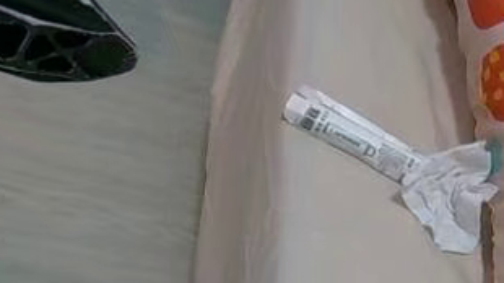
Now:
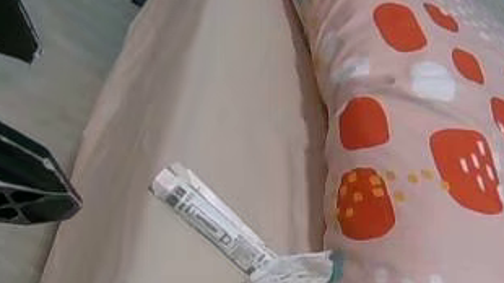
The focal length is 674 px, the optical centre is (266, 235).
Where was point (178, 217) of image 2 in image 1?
[316, 139]
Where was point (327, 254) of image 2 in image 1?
[482, 144]
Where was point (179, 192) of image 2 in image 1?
[313, 114]
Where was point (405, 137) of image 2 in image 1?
out of view
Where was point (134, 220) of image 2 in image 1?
[272, 151]
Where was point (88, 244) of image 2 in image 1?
[234, 188]
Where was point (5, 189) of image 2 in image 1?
moved
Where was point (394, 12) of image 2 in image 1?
out of view
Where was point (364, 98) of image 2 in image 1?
out of view
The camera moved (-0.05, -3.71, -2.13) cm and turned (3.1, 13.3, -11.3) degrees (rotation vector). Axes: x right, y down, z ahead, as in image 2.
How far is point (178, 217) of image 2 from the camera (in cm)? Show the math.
Same point in image 1: (316, 139)
Lens distortion: small
Corrected for the turn = (316, 139) rotated by (-3.1, -13.3, 11.3) degrees = (174, 172)
Disparity in y = 172 - 217 = -45 px
Pixels from centre = 172 - 235 = -63 px
Depth = (focal length * move down - pixels from centre * move ahead) / disparity = (674 * (-3.71) - (-63) * (-2.13)) / (-45) = (-2500.54 - 134.19) / (-45) = -2634.73 / (-45) = 58.5 cm
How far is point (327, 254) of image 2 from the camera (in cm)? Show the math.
Same point in image 1: (482, 144)
Lens distortion: small
Corrected for the turn = (482, 144) rotated by (-3.1, -13.3, 11.3) degrees = (328, 211)
Disparity in y = 211 - 254 = -43 px
Pixels from centre = 211 - 235 = -24 px
Depth = (focal length * move down - pixels from centre * move ahead) / disparity = (674 * (-3.71) - (-24) * (-2.13)) / (-43) = (-2500.54 - 51.12) / (-43) = -2551.66 / (-43) = 59.3 cm
